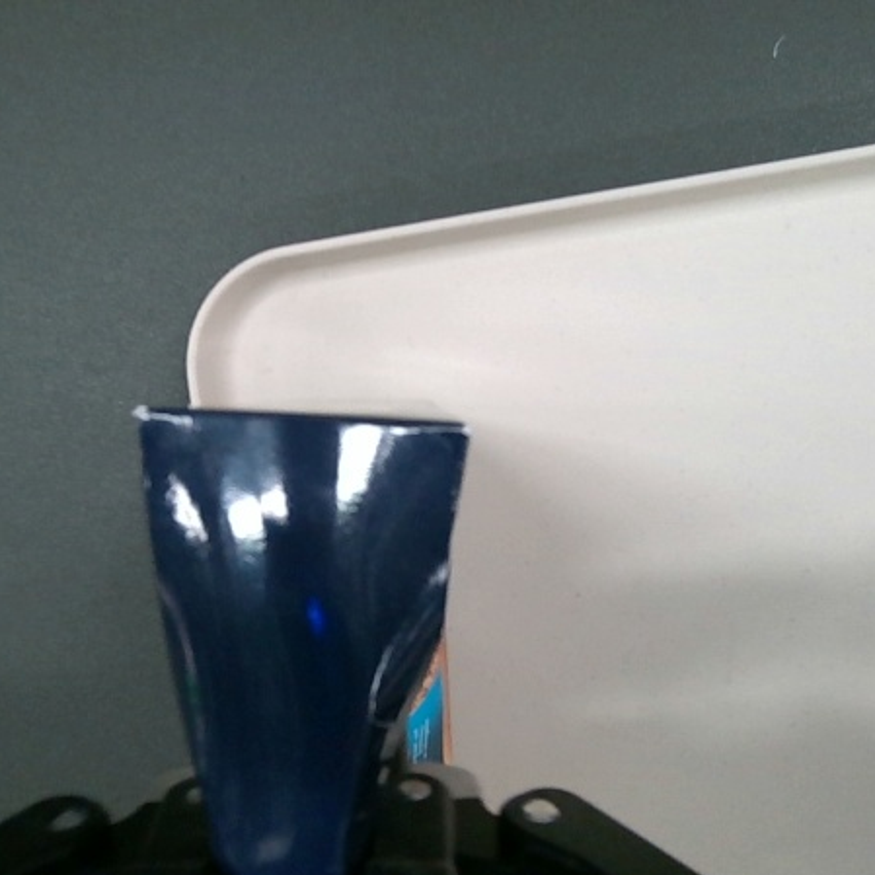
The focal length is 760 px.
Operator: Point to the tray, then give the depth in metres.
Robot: <718, 490>, 0.190 m
